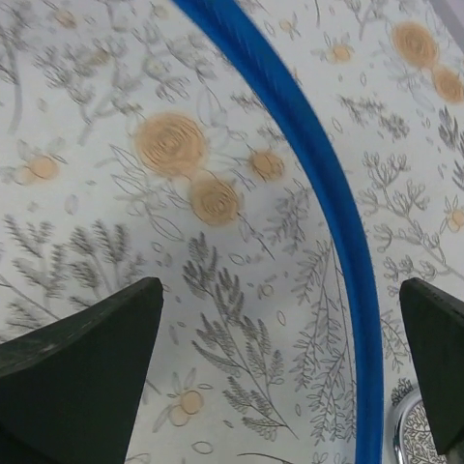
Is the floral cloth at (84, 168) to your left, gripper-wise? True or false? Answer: true
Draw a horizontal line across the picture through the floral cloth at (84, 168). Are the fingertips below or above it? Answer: below
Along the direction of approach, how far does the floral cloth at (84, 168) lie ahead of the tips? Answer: 3.3in
